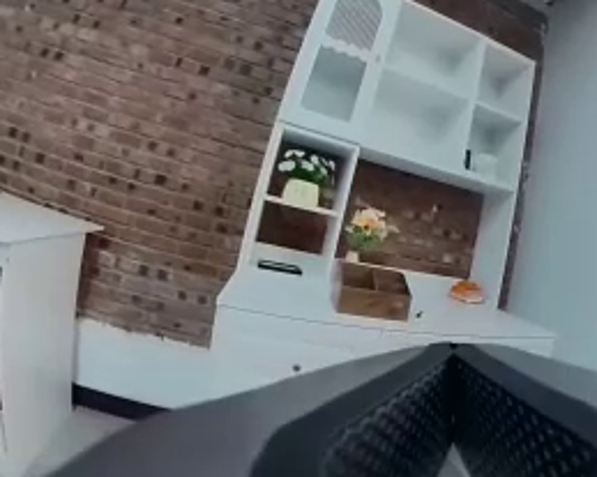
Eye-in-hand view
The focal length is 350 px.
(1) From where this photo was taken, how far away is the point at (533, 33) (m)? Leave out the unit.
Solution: 1.521
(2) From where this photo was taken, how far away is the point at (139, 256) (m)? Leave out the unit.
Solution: 1.480
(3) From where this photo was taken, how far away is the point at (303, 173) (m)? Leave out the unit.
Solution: 1.229
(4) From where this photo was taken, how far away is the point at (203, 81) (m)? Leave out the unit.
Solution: 1.439
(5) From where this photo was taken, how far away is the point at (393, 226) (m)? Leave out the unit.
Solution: 1.539
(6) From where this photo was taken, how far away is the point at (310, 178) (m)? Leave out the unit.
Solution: 1.233
